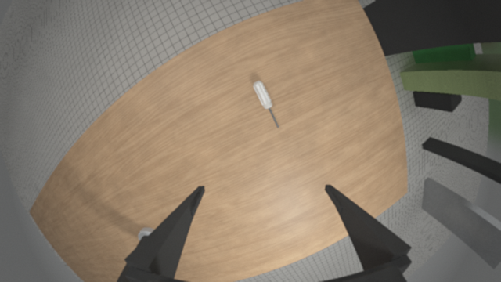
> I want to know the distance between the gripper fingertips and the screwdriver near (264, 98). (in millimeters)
234
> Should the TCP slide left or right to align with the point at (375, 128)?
right
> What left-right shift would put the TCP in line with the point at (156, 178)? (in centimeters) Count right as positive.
-24.1
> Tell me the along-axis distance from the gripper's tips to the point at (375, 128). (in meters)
0.260
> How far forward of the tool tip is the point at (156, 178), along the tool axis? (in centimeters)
22.2
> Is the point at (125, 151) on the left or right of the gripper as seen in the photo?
left
